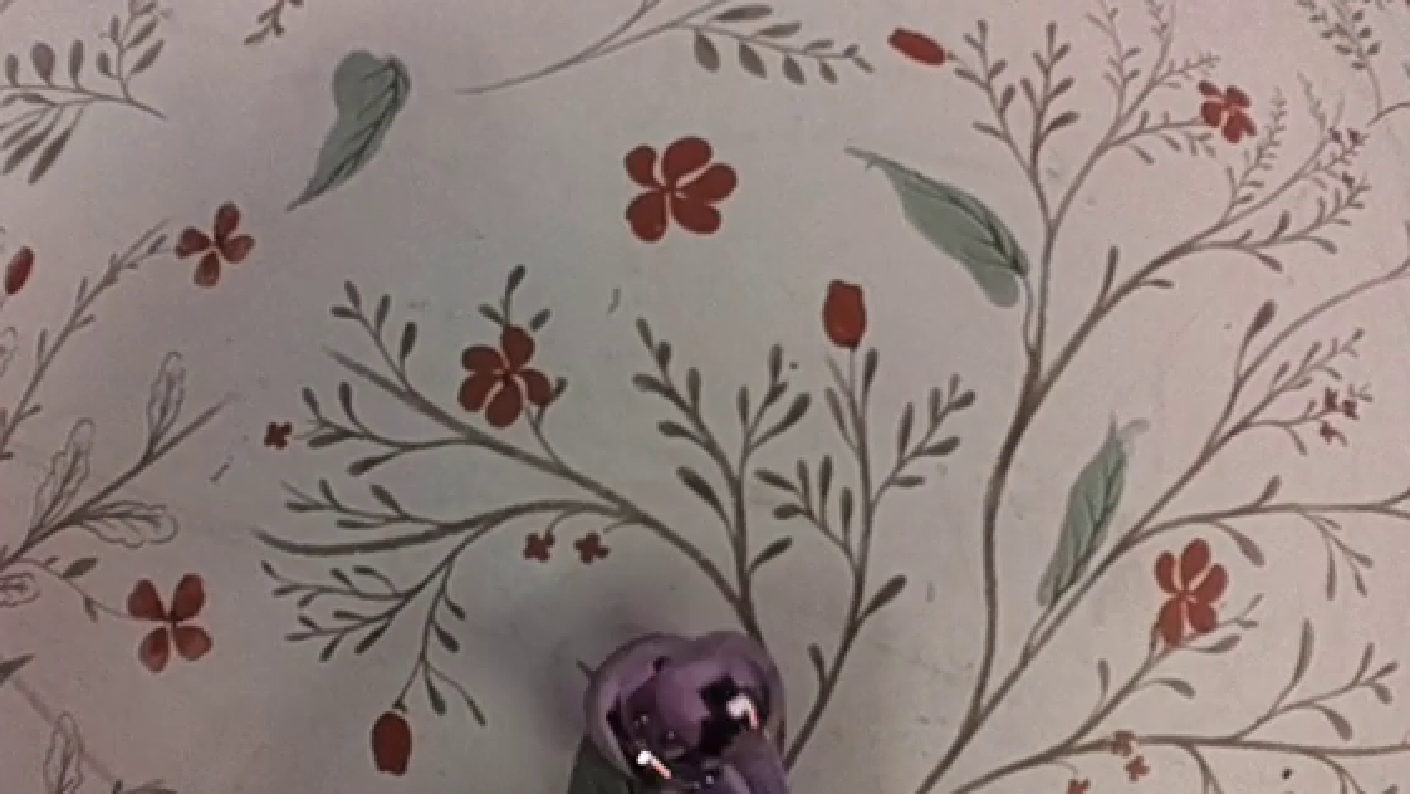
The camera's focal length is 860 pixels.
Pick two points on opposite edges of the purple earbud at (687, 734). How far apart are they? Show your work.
Actual span ≈ 2.3 cm
Edge pixels: (589, 734), (775, 734)
Apparent span = 775 − 589 = 186 px
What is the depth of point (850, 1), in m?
0.122
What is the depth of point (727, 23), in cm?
12.1
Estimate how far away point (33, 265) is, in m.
0.111
